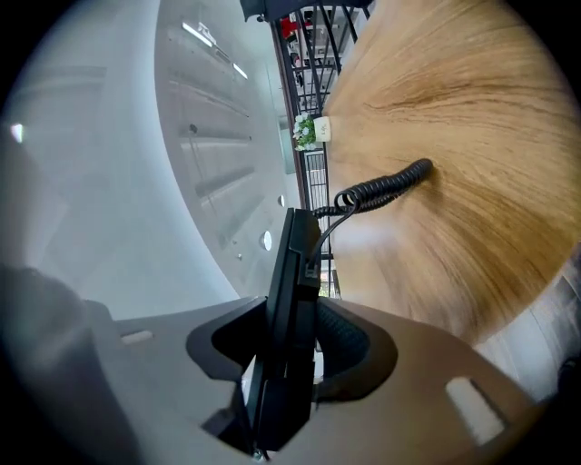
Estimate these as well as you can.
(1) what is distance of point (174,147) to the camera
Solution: 1.00 m
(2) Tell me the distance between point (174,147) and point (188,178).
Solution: 0.36 m
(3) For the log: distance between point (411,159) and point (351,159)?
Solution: 0.27 m
